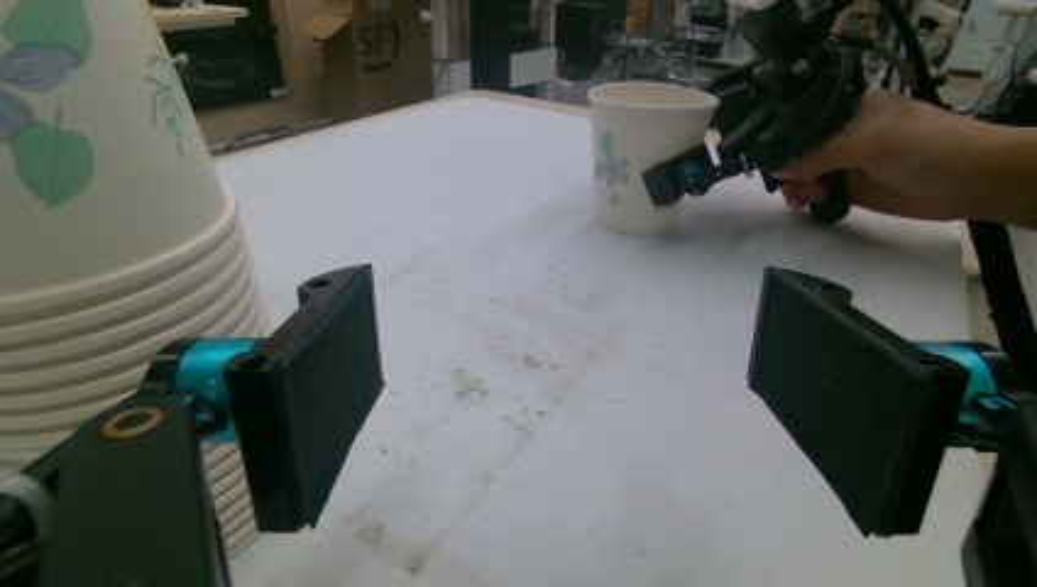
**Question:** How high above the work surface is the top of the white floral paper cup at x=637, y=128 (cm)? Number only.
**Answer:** 8.1

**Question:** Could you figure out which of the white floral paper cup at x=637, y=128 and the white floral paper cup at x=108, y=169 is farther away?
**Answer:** white floral paper cup at x=637, y=128

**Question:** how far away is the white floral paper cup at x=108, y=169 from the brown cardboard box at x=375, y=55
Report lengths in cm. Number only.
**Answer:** 259.2

